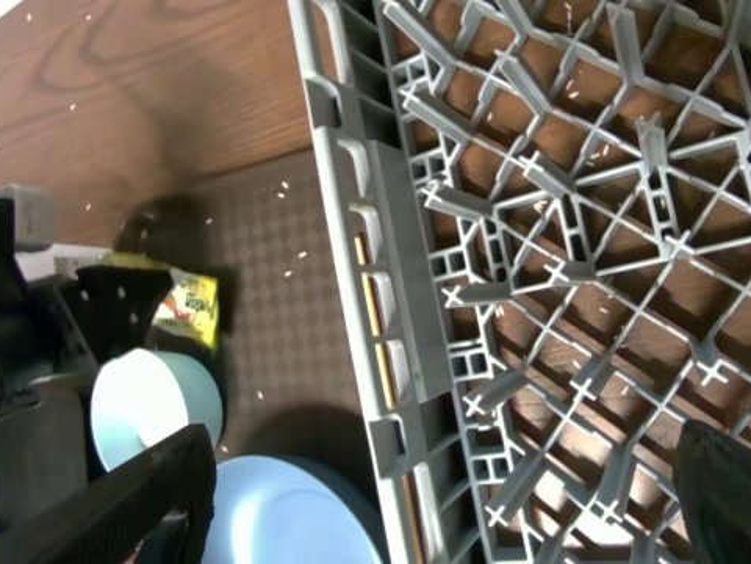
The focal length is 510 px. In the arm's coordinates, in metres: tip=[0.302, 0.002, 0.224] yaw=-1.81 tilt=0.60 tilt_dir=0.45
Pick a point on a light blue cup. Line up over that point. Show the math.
Light blue cup: at (157, 394)
Where the gripper would land: (603, 346)
Offset right in the image ≈ -0.376 m
Offset up in the image ≈ -0.059 m
Image right, in the arm's axes = (cos(yaw), sin(yaw)) = (cos(-1.81), sin(-1.81)) = (-0.237, -0.972)
Image up, in the arm's axes = (-sin(yaw), cos(yaw)) = (0.972, -0.237)
Move = offset right · image right + offset up · image up = -0.376 · (-0.237, -0.972) + (-0.059) · (0.972, -0.237) = (0.032, 0.379) m
Target = tip + move = (0.302, 0.002) + (0.032, 0.379) = (0.334, 0.381) m
Length of the move = √(0.032² + 0.379²) = 0.380 m
Lined up to begin with (within 0.02 m)? 0.380 ≥ 0.02, so no
